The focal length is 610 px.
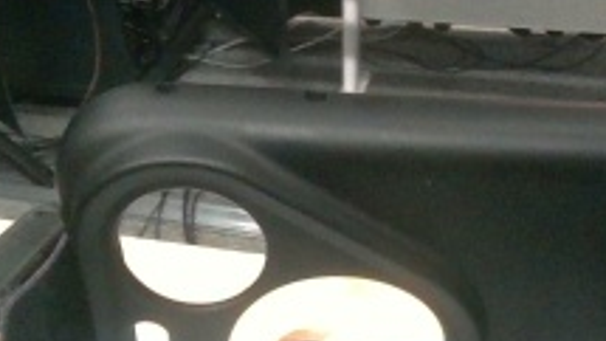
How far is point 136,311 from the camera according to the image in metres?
0.079

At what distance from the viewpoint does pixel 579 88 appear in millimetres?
1794

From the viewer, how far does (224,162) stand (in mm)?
69

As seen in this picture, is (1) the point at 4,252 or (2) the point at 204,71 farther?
(2) the point at 204,71

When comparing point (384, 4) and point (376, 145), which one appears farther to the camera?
point (384, 4)

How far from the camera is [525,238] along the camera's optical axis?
73 millimetres

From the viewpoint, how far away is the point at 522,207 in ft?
0.235

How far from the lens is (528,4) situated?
59.98 inches

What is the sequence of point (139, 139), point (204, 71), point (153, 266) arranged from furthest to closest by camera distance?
point (204, 71) > point (153, 266) > point (139, 139)

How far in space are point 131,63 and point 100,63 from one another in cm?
12.6

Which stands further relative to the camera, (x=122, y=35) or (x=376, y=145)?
(x=122, y=35)

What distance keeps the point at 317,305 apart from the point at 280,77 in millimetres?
1859

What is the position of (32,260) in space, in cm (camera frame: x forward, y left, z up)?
(7.6, 3.4, -1.1)

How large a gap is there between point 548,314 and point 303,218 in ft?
0.114

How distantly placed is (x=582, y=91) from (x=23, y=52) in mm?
1517

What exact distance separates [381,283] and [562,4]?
63.33 inches

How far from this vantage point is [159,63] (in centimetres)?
181.5

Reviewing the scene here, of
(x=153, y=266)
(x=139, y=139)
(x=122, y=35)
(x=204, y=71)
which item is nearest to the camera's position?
(x=139, y=139)

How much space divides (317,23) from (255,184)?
84.63 inches

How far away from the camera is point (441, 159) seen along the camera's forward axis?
0.228 ft

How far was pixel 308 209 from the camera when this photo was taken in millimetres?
71

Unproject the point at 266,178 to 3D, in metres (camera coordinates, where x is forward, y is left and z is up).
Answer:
(0.070, 0.004, -0.001)

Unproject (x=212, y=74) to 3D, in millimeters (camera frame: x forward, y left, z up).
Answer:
(1948, 286, 302)
